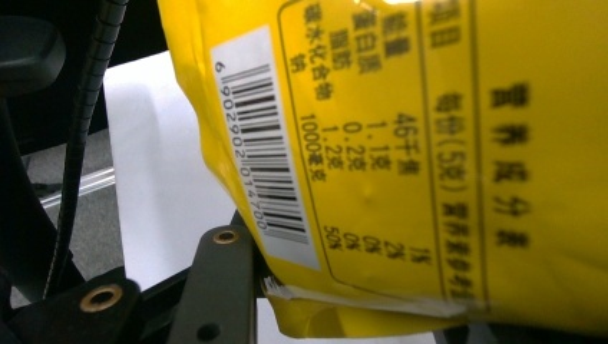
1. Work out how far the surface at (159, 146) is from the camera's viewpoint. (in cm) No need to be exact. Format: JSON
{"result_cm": 24}
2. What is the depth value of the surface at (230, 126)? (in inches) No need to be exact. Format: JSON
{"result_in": 3}
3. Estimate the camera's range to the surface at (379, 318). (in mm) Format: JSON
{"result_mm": 76}
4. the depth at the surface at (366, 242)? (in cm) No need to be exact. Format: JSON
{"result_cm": 6}
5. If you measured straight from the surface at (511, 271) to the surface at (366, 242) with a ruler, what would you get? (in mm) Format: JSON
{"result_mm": 24}
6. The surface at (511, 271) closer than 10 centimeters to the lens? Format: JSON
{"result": true}
